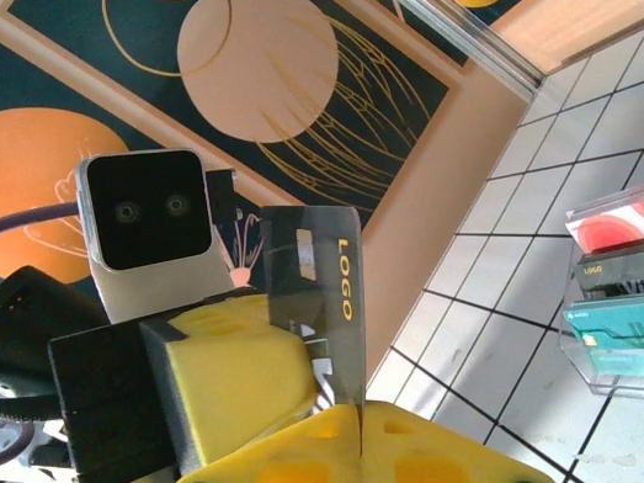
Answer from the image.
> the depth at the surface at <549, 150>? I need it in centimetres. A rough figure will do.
62 centimetres
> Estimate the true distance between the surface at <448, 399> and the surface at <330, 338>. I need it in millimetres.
463 millimetres
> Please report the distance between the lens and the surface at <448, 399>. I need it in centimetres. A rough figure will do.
52 centimetres
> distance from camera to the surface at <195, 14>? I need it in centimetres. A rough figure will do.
76 centimetres
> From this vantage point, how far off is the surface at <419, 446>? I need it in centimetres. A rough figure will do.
7 centimetres
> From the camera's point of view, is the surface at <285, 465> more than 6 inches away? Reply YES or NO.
NO
